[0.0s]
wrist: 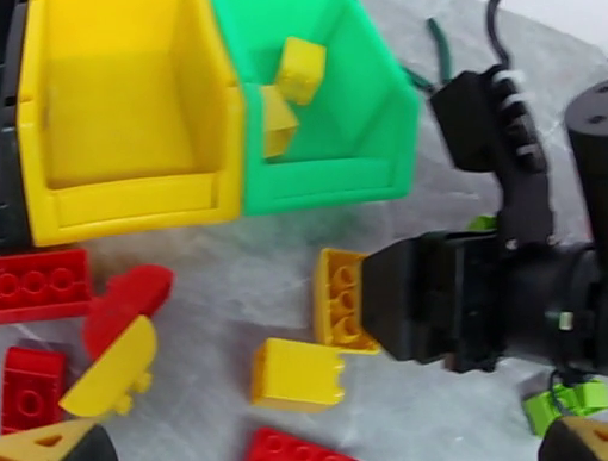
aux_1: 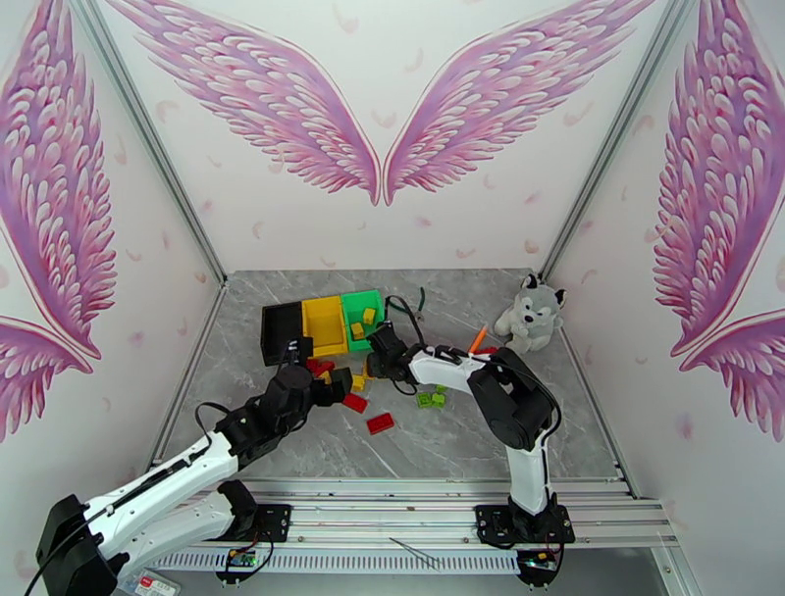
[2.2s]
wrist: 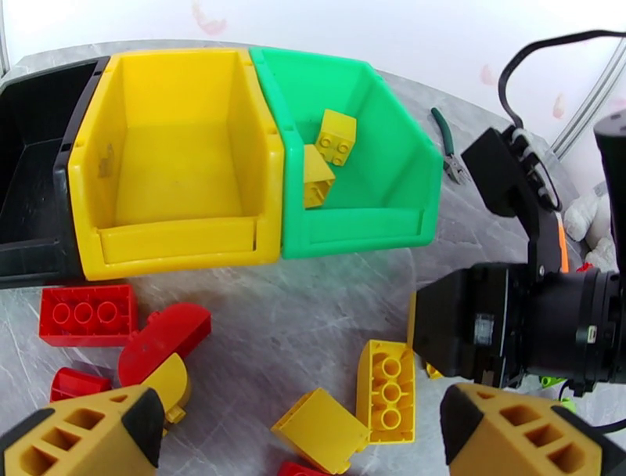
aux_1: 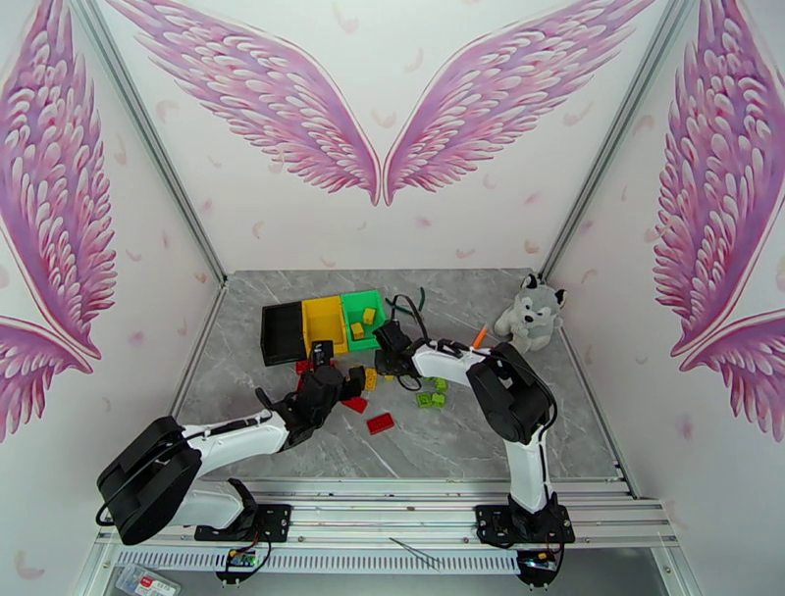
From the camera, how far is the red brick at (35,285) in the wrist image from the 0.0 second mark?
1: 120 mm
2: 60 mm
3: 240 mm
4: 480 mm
3: 240 mm
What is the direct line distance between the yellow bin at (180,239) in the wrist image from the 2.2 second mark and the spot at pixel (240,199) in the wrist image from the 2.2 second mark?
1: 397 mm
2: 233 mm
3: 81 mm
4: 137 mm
3: 81 mm
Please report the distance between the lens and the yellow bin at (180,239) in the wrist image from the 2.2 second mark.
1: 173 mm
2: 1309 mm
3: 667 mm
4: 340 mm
1: 173 mm
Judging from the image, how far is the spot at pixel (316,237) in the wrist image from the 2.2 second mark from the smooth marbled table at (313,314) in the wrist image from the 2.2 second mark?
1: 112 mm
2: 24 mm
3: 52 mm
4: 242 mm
3: 52 mm
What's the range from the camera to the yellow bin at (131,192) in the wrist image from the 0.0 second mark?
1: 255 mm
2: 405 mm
1: 255 mm
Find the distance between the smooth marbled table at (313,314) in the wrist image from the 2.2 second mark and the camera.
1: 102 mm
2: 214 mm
2: 214 mm
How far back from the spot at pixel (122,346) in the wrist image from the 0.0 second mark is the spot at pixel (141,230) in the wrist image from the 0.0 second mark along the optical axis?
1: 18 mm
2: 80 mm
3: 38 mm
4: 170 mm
3: 38 mm
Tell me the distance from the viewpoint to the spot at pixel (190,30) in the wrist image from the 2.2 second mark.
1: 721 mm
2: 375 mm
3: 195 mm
2: 375 mm
